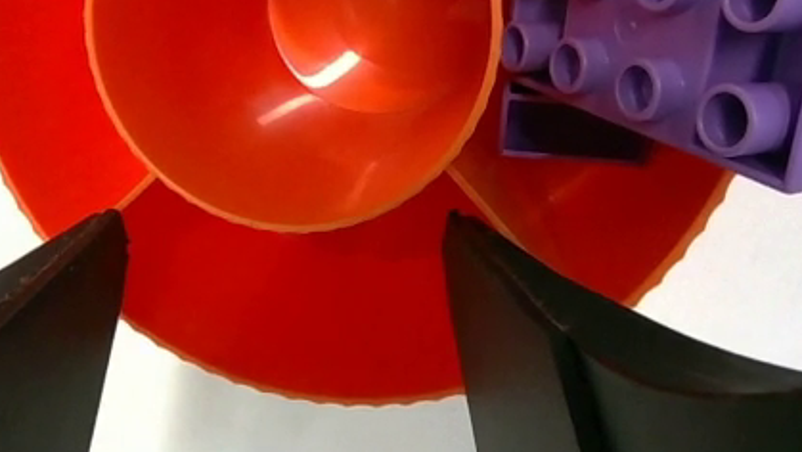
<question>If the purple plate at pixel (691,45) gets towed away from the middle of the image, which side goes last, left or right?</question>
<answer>left</answer>
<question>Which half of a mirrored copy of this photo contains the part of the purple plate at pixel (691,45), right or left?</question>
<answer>left</answer>
